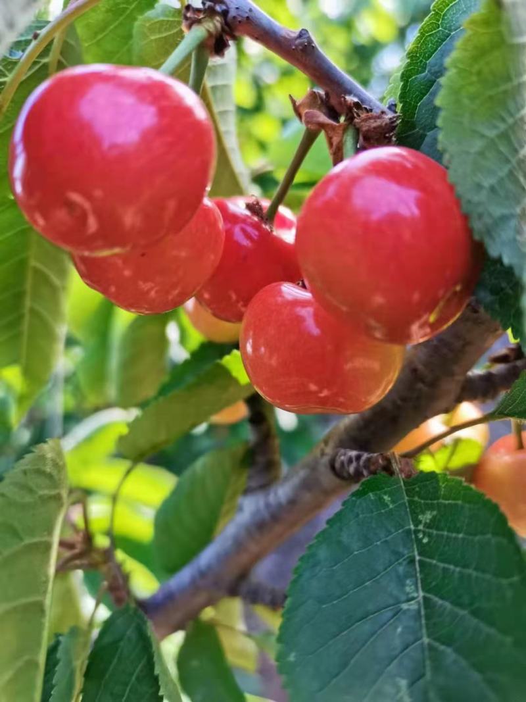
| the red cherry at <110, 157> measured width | 20 mm |
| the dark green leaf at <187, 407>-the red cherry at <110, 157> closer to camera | the red cherry |
